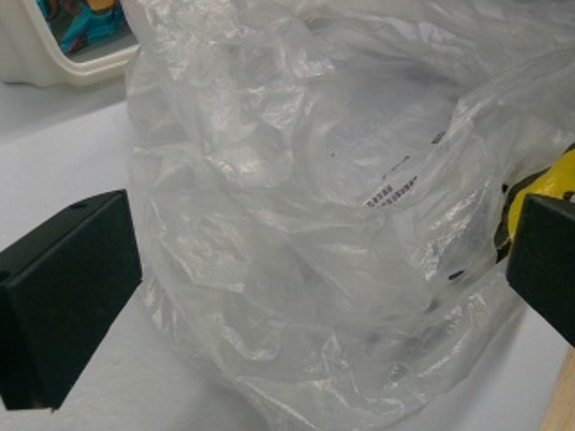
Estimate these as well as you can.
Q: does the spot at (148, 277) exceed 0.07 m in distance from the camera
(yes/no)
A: yes
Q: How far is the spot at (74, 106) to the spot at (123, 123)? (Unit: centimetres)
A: Taking depth into account, the spot at (74, 106) and the spot at (123, 123) are 3.4 cm apart.
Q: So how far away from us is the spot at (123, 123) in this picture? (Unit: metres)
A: In this image, the depth of the spot at (123, 123) is roughly 0.238 m.
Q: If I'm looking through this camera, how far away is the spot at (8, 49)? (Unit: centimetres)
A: The distance between the lens and the spot at (8, 49) is 22.4 cm.
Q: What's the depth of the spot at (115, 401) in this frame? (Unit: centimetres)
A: The depth of the spot at (115, 401) is 14.1 cm.
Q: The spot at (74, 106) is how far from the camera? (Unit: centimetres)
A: The range from the camera to the spot at (74, 106) is 24.2 cm.
